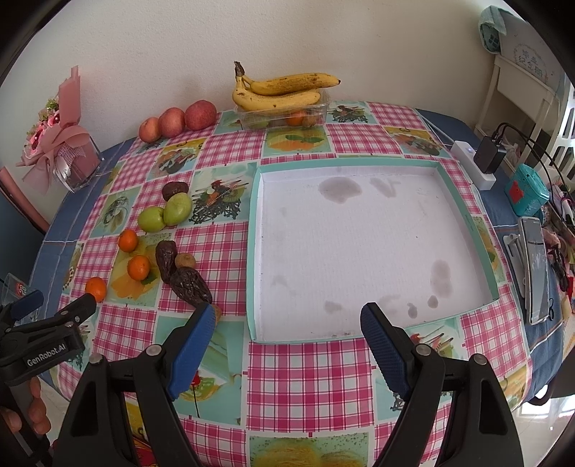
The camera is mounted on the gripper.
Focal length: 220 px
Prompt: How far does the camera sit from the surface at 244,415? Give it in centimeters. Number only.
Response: 17.0

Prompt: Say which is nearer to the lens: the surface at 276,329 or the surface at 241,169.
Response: surface at 276,329

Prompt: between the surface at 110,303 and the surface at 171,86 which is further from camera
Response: surface at 171,86

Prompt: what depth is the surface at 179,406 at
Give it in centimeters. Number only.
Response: 17.3

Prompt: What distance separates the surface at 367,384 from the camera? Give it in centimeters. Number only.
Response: 17.7

